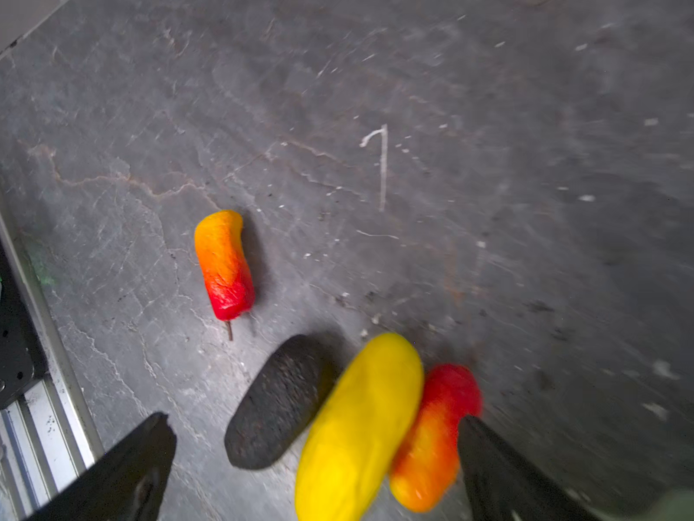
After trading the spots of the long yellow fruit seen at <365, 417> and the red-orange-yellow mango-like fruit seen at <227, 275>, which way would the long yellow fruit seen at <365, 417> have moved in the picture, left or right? left
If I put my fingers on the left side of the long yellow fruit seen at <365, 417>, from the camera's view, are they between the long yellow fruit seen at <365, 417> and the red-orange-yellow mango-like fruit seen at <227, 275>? yes
